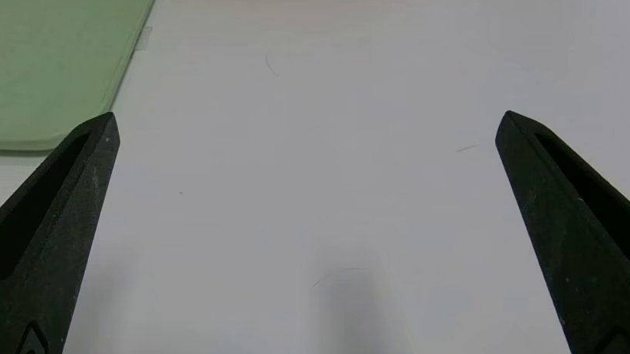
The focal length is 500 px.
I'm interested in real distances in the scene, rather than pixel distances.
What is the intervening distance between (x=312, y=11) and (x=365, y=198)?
18.8 cm

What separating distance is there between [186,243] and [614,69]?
305 mm

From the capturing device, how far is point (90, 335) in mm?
185

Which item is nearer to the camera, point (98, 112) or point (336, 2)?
point (98, 112)

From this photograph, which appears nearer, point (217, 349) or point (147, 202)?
point (217, 349)

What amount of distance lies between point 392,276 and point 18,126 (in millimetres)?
211

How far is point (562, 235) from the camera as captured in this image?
96mm

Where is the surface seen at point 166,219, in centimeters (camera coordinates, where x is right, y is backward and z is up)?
(-6.9, -22.6, -2.0)

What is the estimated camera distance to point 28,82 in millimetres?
284

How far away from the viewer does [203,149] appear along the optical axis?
26.0 centimetres

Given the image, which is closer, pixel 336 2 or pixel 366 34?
pixel 366 34

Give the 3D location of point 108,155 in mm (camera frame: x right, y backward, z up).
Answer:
(-48, -111, 5)

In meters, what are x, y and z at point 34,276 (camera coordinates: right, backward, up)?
(-0.043, -0.073, -0.015)

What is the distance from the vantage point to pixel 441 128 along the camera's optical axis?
0.949ft

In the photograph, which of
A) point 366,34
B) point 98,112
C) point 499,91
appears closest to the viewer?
point 98,112

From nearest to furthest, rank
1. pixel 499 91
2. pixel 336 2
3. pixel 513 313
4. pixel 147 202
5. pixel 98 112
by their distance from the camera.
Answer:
1. pixel 513 313
2. pixel 147 202
3. pixel 98 112
4. pixel 499 91
5. pixel 336 2

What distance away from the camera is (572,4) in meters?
0.413

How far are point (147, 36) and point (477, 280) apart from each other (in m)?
0.259

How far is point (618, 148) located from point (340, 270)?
0.181m

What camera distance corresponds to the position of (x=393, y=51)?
34.4cm

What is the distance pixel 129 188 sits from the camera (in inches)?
9.35

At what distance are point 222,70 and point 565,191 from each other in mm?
250

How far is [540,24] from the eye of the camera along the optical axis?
1.263 feet
